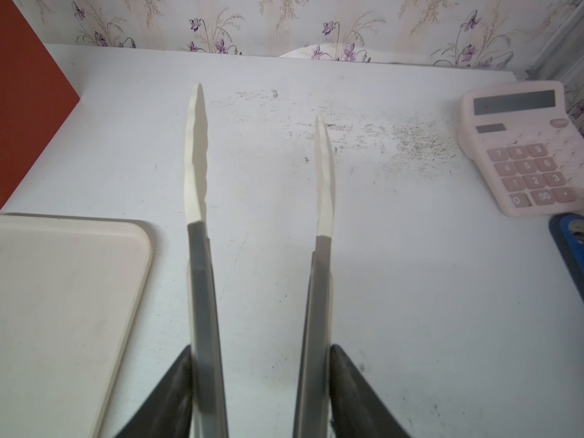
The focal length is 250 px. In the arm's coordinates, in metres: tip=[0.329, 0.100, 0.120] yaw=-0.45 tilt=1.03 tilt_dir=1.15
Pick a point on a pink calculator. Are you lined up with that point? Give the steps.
Pink calculator: pixel (544, 174)
Where the gripper would land if it went straight down: (266, 372)
Offset right in the image ≈ 0.296 m
Offset up in the image ≈ 0.171 m
Image right, in the arm's axes = (cos(yaw), sin(yaw)) = (cos(-0.45), sin(-0.45)) = (0.900, -0.435)
Image up, in the arm's axes = (-sin(yaw), cos(yaw)) = (0.435, 0.900)
Move = offset right × image right + offset up × image up = 0.296 × (0.900, -0.435) + 0.171 × (0.435, 0.900) = (0.341, 0.025) m
Target = tip + move = (0.329, 0.100) + (0.341, 0.025) = (0.670, 0.125) m
Length of the move = √(0.341² + 0.025²) = 0.342 m
Lined up (within 0.02 m)? 0.342 ≥ 0.02, so no
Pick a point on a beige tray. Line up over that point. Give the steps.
Beige tray: pixel (23, 292)
Where the gripper would land if it went straight down: (266, 372)
Offset right in the image ≈ -0.230 m
Offset up in the image ≈ 0.059 m
Image right, in the arm's axes = (cos(yaw), sin(yaw)) = (cos(-0.45), sin(-0.45)) = (0.900, -0.435)
Image up, in the arm's axes = (-sin(yaw), cos(yaw)) = (0.435, 0.900)
Move = offset right × image right + offset up × image up = -0.230 × (0.900, -0.435) + 0.059 × (0.435, 0.900) = (-0.181, 0.153) m
Target = tip + move = (0.329, 0.100) + (-0.181, 0.153) = (0.148, 0.253) m
Length of the move = √((-0.181)² + 0.153²) = 0.237 m
Lined up already (within 0.02 m)? 0.237 ≥ 0.02, so no
